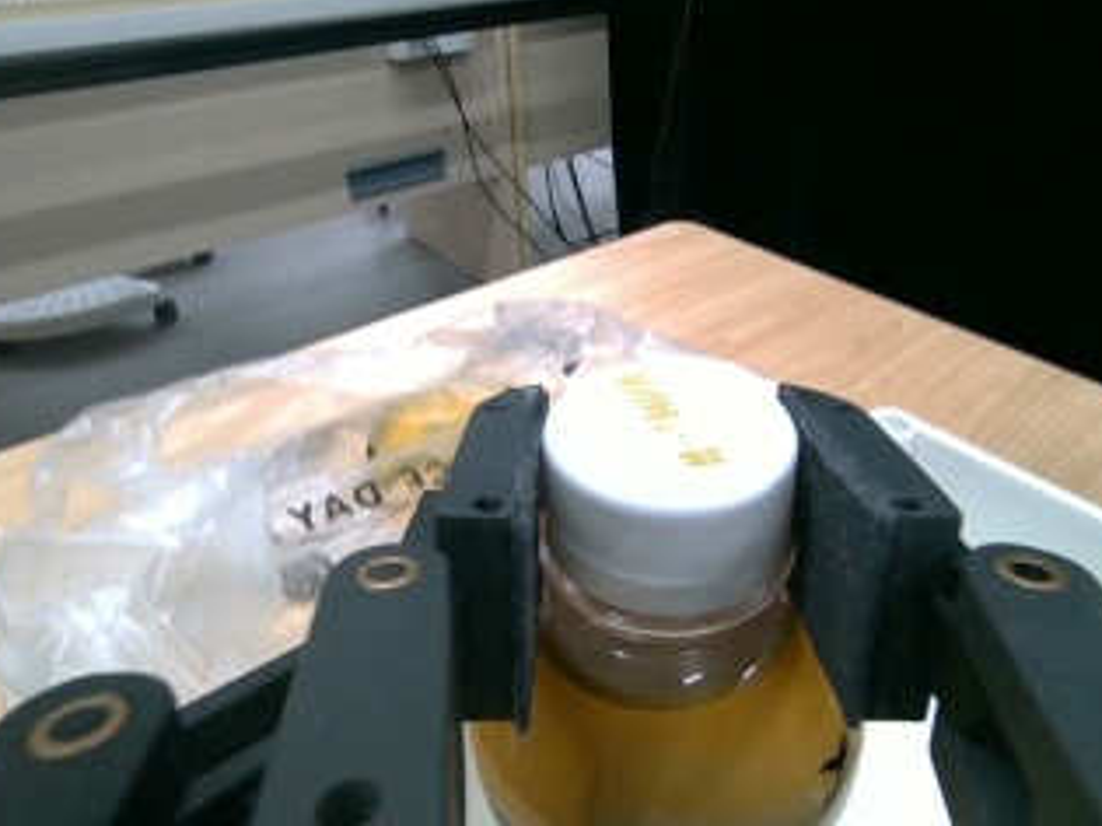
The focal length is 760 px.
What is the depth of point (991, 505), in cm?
29.3
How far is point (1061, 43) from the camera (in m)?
1.118
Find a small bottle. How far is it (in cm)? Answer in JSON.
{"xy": [687, 726], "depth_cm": 8.7}
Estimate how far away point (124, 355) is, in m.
1.718
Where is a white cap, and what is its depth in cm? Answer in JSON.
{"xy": [669, 432], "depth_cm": 9.0}
